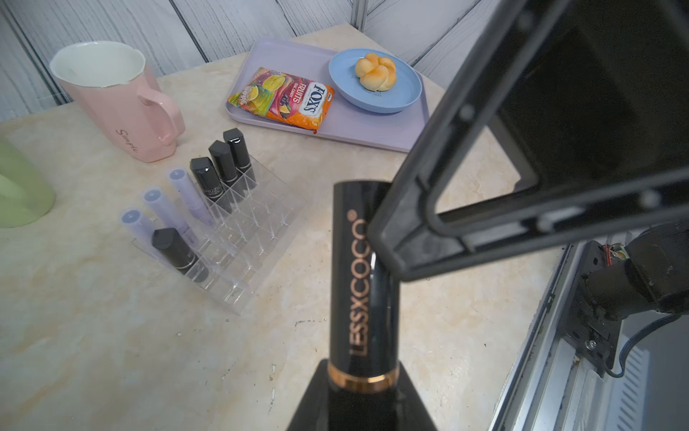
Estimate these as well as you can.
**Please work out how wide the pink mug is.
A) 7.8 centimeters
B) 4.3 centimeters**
A) 7.8 centimeters

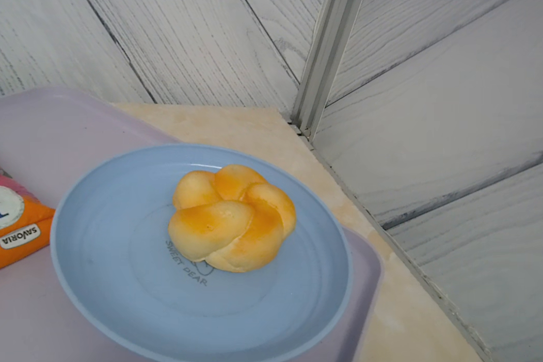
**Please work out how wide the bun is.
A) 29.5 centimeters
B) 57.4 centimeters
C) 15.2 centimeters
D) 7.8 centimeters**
D) 7.8 centimeters

